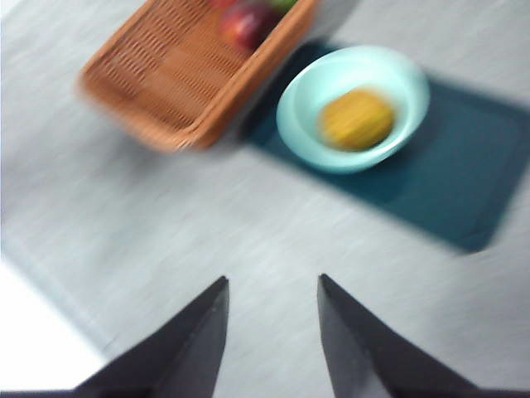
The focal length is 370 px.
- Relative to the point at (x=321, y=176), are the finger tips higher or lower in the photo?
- lower
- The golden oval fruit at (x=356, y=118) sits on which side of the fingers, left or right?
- right
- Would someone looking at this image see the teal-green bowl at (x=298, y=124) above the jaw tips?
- yes
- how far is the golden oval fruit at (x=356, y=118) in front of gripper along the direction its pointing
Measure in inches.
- 9.7 inches
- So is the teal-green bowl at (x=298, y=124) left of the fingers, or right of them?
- right
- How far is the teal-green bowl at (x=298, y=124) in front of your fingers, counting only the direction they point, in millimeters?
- 261 millimeters
